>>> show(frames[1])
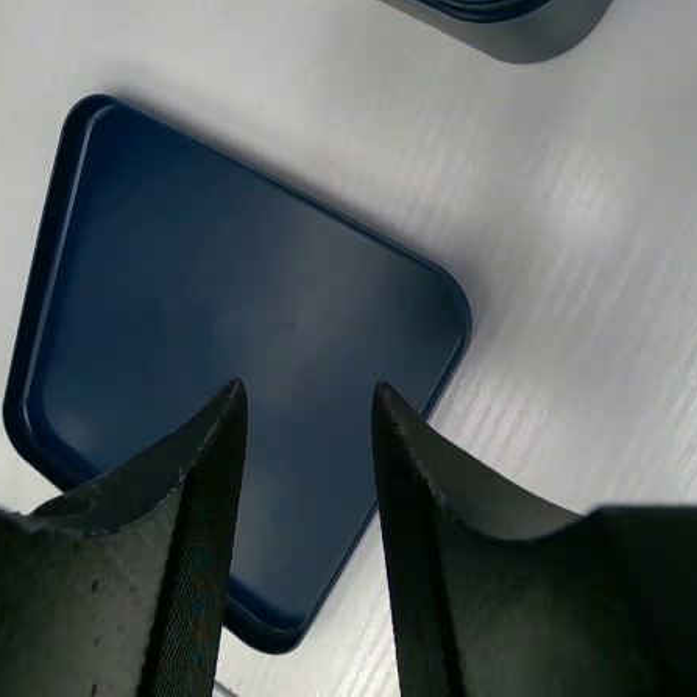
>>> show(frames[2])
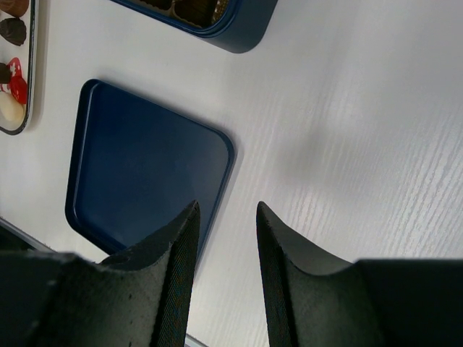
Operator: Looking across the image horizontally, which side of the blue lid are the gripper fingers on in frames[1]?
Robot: right
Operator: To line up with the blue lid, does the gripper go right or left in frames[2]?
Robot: left
